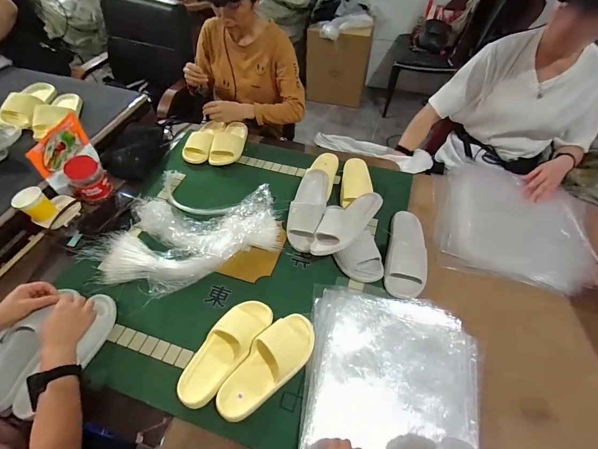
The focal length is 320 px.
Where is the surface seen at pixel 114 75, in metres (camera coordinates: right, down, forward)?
(-0.908, -0.731, 1.555)

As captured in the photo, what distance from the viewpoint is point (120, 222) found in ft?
3.018

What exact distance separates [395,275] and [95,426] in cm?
71.7

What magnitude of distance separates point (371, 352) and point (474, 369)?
21.2cm

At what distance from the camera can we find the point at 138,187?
3.463ft

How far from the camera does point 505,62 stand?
96.6 cm

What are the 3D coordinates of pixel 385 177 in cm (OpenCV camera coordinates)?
(28.7, -15.7, 104.2)

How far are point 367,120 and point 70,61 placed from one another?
1735 mm

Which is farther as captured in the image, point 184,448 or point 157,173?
point 157,173

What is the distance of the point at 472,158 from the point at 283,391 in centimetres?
97.9

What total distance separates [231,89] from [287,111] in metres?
0.237

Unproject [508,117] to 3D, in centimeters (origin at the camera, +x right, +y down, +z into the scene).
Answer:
(68.3, -34.9, 103.0)

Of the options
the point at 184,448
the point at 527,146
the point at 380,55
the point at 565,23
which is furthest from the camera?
the point at 380,55

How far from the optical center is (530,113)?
0.996m

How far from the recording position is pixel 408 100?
2.039 meters

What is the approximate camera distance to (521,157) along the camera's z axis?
3.497ft

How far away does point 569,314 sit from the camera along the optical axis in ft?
2.236

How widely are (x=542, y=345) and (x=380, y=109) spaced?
6.092 feet

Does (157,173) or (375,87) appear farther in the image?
(375,87)

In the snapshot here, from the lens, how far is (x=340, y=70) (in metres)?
2.195

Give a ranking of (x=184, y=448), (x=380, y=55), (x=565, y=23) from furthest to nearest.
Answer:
1. (x=380, y=55)
2. (x=565, y=23)
3. (x=184, y=448)

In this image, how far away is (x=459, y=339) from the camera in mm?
695

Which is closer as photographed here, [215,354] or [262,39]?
[215,354]
